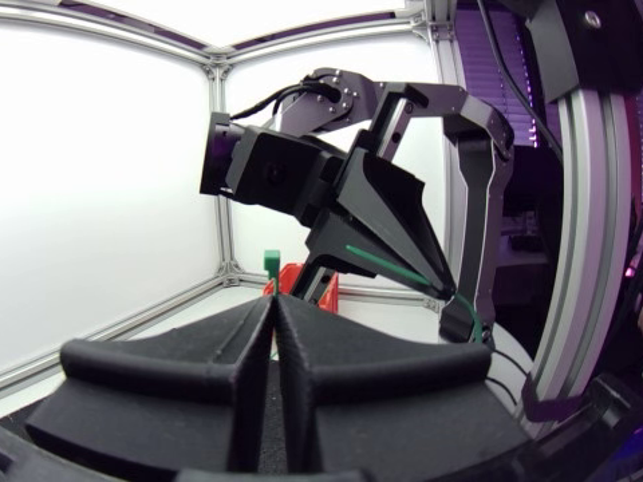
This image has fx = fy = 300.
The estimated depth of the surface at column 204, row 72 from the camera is 855 millimeters.
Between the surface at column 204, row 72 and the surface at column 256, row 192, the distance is 933 millimeters.
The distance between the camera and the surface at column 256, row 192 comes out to 175 millimeters.
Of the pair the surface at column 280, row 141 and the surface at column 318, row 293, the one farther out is the surface at column 318, row 293.
